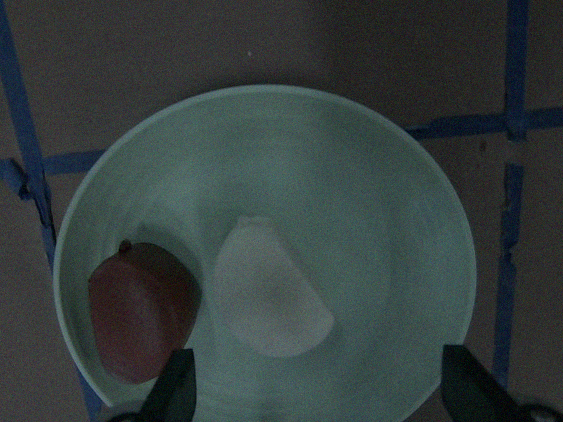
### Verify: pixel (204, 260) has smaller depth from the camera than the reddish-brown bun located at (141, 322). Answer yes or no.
No.

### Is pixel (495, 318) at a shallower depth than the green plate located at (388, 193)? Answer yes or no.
No.

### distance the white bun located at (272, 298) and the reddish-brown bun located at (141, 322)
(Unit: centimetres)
5.8 cm.

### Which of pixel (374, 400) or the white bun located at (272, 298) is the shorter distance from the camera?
The white bun located at (272, 298).

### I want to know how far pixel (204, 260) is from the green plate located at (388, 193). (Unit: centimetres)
9.9 cm.

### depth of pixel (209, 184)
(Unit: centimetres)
19.9 cm.

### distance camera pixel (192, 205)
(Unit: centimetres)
20.2 cm.

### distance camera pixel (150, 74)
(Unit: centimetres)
18.9 cm.

